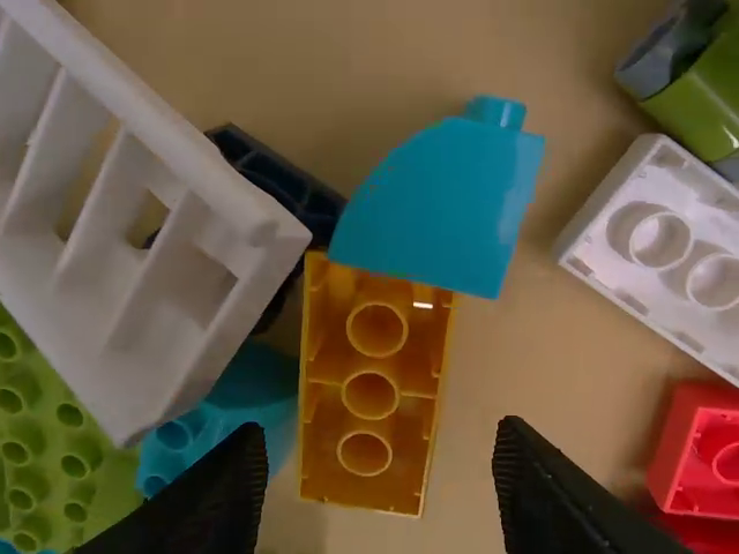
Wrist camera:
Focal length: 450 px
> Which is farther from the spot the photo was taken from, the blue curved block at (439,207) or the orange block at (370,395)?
It would be the orange block.
